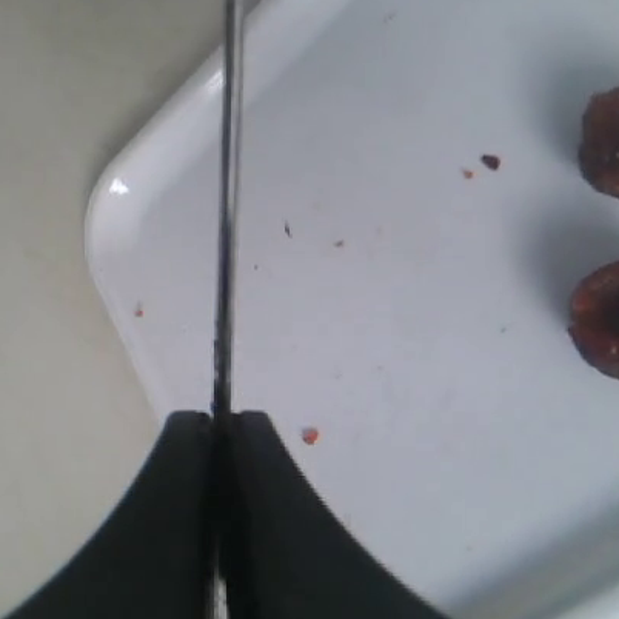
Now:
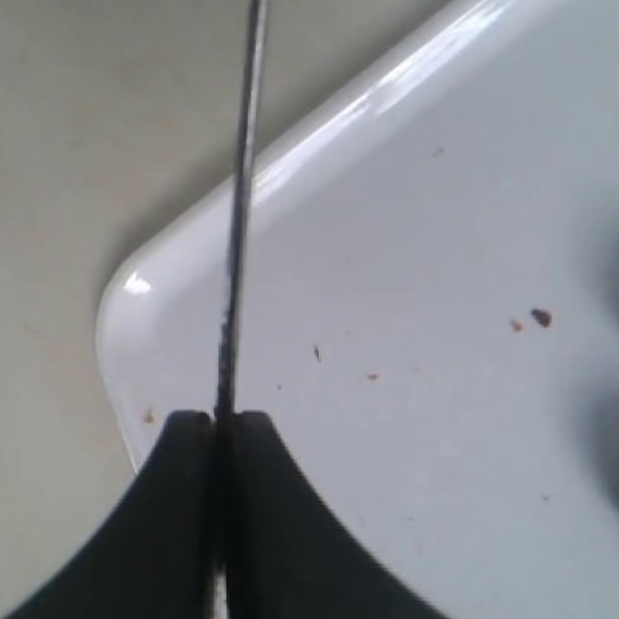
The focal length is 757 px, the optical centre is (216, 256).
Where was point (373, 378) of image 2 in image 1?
[339, 245]
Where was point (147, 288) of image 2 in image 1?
[128, 190]
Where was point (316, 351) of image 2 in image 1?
[287, 229]
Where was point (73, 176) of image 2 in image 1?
[52, 97]
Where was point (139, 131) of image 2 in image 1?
[109, 45]
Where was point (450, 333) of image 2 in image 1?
[407, 190]
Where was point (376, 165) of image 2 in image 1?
[330, 41]
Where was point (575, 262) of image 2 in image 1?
[519, 104]
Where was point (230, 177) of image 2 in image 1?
[194, 73]
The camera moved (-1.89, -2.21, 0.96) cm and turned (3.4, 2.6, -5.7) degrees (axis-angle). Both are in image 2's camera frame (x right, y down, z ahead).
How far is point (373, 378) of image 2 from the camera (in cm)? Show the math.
Match in image 1: (339, 245)
Lens distortion: small
Corrected for the turn = (339, 245) rotated by (-3.4, -2.6, 5.7) degrees = (302, 300)
Shift in y = 300 - 378 = -78 px
Pixels from centre = 300 - 256 = 44 px
Depth = (focal length * move down - pixels from centre * move ahead) / shift = (757 * (-2.21) - 44 * 0.96) / (-78) = (-1672.97 - 42.24) / (-78) = -1715.21 / (-78) = 22.0 cm
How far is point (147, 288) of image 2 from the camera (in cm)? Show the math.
Match in image 1: (128, 190)
Lens distortion: small
Corrected for the turn = (128, 190) rotated by (-3.4, -2.6, 5.7) degrees = (98, 225)
Shift in y = 225 - 288 = -63 px
Pixels from centre = 225 - 256 = -31 px
Depth = (focal length * move down - pixels from centre * move ahead) / shift = (757 * (-2.21) - (-31) * 0.96) / (-63) = (-1672.97 - (-29.76)) / (-63) = -1643.21 / (-63) = 26.1 cm
